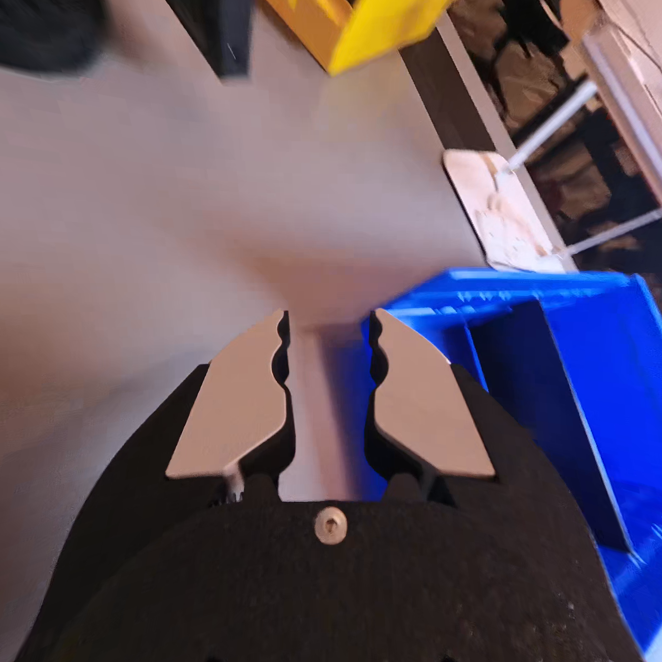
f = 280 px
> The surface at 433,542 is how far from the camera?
47 mm.
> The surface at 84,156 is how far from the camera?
187 mm.
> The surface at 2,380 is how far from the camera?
143 mm.
